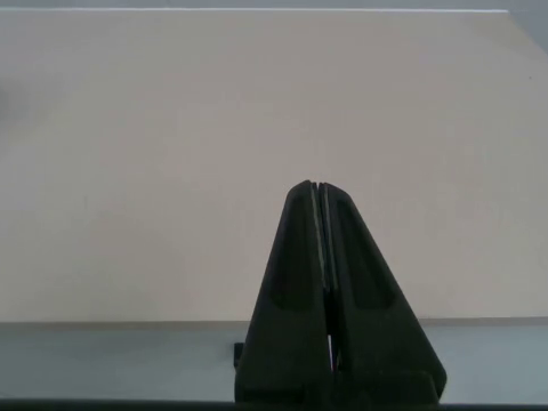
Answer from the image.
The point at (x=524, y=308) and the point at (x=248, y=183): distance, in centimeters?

27.4

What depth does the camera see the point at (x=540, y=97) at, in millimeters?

469

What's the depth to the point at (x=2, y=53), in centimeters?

58.7

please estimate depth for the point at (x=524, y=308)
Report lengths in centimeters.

29.6

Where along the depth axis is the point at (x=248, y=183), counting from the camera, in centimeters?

39.4

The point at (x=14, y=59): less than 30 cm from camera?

no

